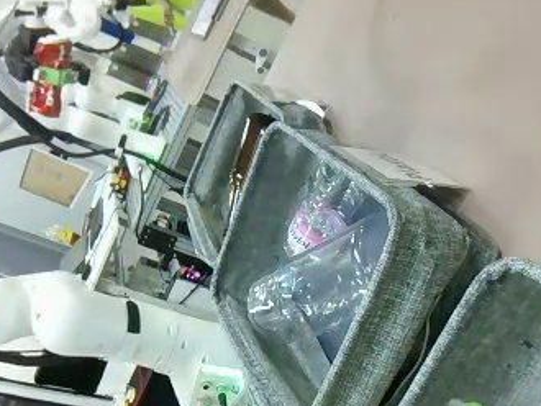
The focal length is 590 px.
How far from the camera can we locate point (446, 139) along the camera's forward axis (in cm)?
54.5

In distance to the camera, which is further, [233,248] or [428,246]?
[233,248]

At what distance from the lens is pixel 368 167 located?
484 millimetres

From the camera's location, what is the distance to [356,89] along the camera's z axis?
749 mm

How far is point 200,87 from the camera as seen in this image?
239.5 centimetres

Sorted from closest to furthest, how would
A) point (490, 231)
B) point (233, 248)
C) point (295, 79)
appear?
1. point (490, 231)
2. point (233, 248)
3. point (295, 79)

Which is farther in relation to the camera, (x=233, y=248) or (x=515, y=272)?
(x=233, y=248)

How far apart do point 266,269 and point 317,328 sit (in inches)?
4.60

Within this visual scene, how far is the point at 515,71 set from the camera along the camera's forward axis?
487mm

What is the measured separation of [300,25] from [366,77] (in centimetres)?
34.8

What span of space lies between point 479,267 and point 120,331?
681mm

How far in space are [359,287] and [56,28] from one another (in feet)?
2.24

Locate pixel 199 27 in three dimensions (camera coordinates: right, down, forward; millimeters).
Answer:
(-331, -832, 2711)

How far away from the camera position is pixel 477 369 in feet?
1.12

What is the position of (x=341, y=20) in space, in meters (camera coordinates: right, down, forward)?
(0.107, -0.279, 0.874)

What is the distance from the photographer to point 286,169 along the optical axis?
0.66 m

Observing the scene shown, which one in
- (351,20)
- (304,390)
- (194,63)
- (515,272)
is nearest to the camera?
(515,272)

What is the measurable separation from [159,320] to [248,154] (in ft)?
1.07

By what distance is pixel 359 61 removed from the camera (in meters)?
0.77

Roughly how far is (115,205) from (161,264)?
392 mm

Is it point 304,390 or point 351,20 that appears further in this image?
point 351,20

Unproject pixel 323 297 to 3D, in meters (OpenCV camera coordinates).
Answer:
(0.055, 0.097, 0.610)

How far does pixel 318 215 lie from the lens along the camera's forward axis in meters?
0.62
